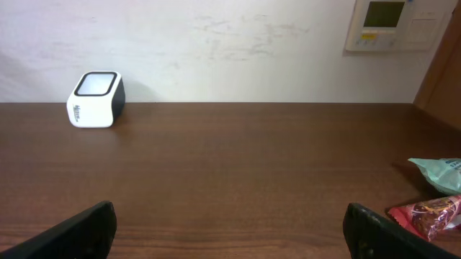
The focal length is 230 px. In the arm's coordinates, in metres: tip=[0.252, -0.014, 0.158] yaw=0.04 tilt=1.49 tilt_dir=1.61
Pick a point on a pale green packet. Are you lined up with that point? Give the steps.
Pale green packet: at (441, 170)
Where the gripper would land if lowered vertically: below the picture
Offset right in the picture ~ 0.301 m
Offset up in the picture ~ 0.196 m
Picture right, in the arm's axes = (cos(yaw), sin(yaw)) = (cos(0.04), sin(0.04)) = (0.999, 0.040)
Picture up, in the arm's axes = (-sin(yaw), cos(yaw)) = (-0.040, 0.999)
Move = offset right * picture right + offset up * picture up = 0.301 * (0.999, 0.040) + 0.196 * (-0.040, 0.999) = (0.293, 0.208) m
Goal = tip + move = (0.252, -0.014) + (0.293, 0.208) = (0.545, 0.194) m
Distance to move = sqrt(0.293**2 + 0.208**2) = 0.359 m
Lined up (within 0.02 m)? 0.359 >= 0.02, so no
